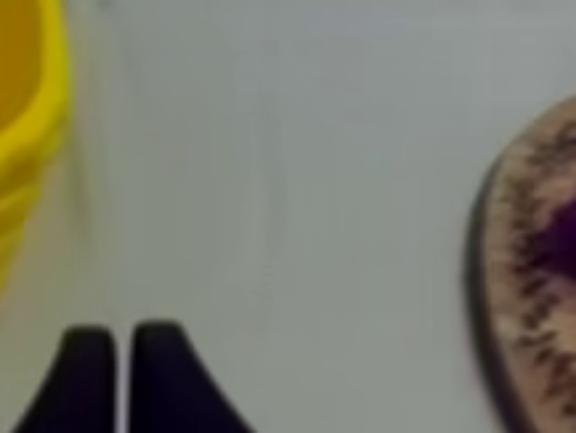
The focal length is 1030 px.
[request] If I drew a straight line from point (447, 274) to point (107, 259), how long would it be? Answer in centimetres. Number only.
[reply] 15
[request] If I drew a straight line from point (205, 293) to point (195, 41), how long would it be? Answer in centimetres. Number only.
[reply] 17
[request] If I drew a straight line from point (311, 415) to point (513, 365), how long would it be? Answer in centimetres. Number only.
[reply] 9
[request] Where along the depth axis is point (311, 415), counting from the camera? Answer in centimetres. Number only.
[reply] 39
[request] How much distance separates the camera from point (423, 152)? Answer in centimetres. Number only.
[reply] 51
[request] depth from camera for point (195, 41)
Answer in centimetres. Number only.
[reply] 53
